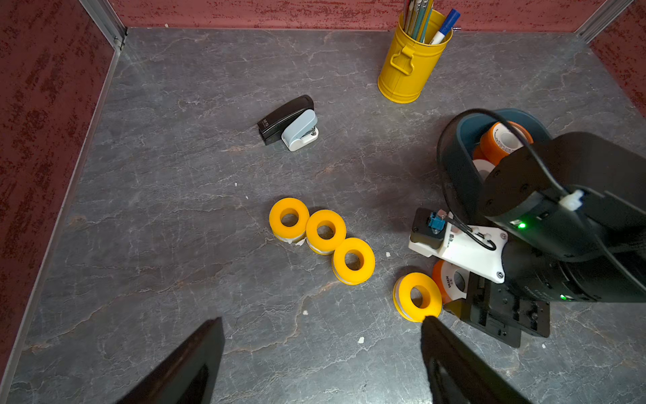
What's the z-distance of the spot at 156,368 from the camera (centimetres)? 6.8 centimetres
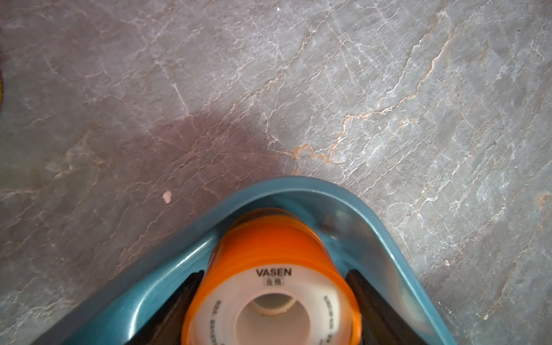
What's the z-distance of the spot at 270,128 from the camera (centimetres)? 14.2 centimetres
